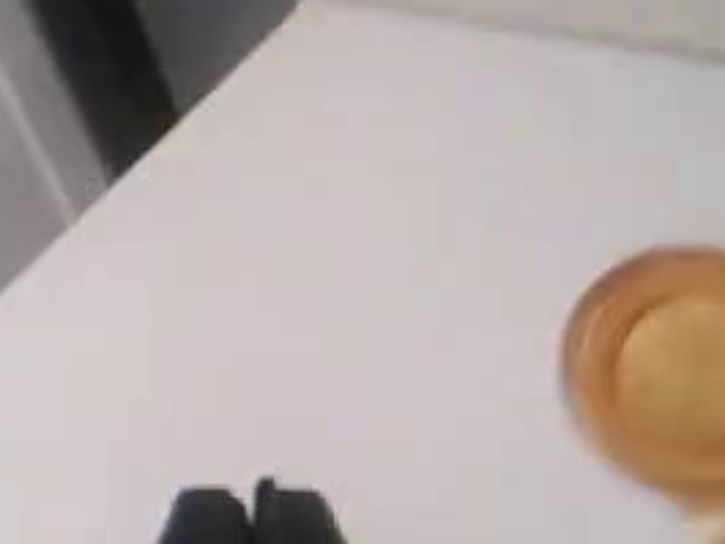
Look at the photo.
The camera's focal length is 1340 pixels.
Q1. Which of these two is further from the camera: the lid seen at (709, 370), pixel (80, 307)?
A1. pixel (80, 307)

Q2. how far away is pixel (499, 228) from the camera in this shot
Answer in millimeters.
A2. 612 mm

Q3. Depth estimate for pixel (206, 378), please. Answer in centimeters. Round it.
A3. 58 cm

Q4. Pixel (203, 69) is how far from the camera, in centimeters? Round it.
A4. 126 cm

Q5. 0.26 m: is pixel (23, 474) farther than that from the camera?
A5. yes

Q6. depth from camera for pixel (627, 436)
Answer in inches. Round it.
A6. 8 in

